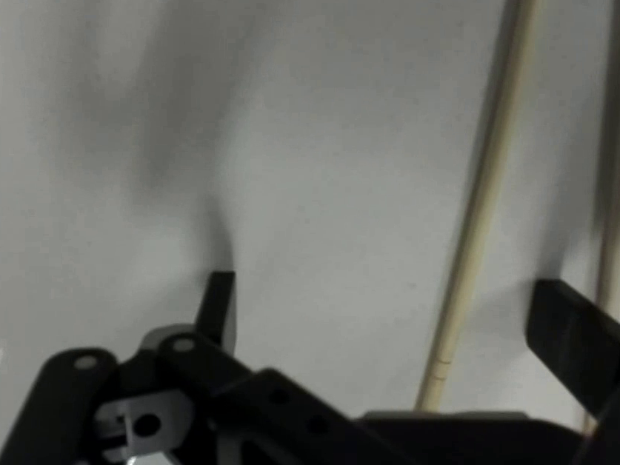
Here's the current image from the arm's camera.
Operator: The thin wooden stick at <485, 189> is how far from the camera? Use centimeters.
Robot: Approximately 15.1 centimeters.
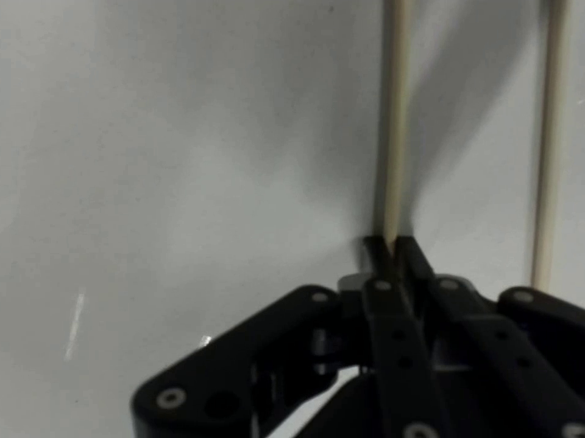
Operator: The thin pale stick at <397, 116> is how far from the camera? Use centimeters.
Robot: Approximately 15.1 centimeters.
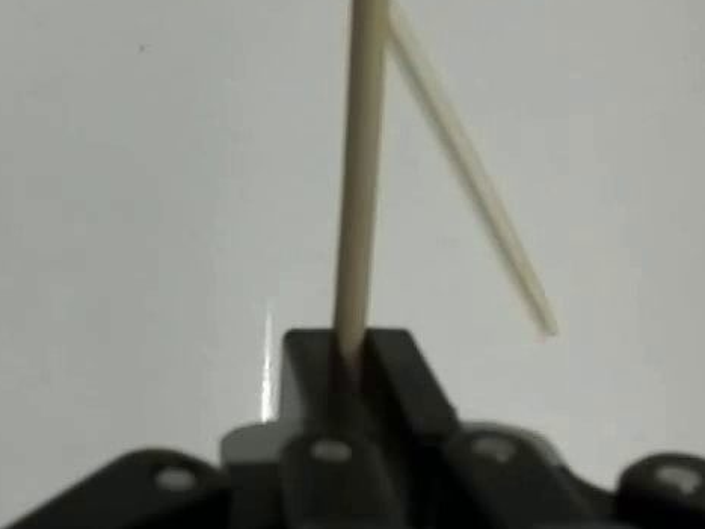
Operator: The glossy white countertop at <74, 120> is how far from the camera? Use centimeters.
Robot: Approximately 34.1 centimeters.
